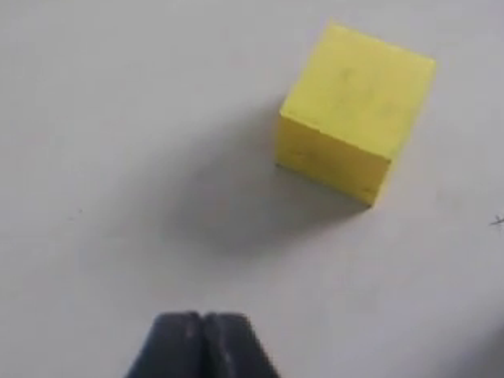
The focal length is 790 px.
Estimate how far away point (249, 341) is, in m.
0.105
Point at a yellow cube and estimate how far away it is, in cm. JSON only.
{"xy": [349, 115], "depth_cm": 38.6}
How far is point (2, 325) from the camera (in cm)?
41.3
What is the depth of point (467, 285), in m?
0.408
